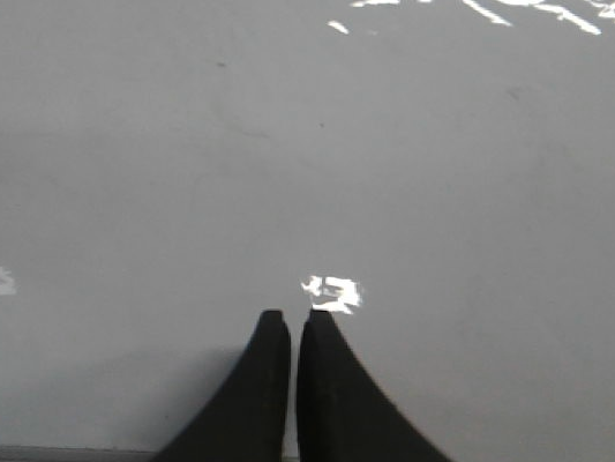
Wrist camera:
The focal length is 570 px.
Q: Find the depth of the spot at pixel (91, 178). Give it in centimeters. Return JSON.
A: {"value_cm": 14.8}
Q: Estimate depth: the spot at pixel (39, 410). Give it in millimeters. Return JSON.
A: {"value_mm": 146}
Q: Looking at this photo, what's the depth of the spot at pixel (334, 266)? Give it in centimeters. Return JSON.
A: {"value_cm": 15.2}
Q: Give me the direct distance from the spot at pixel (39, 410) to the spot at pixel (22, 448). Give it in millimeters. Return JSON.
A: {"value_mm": 10}
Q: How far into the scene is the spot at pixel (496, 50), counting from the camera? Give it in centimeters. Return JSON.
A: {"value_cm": 15.6}
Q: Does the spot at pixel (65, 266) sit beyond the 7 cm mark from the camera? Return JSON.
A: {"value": true}
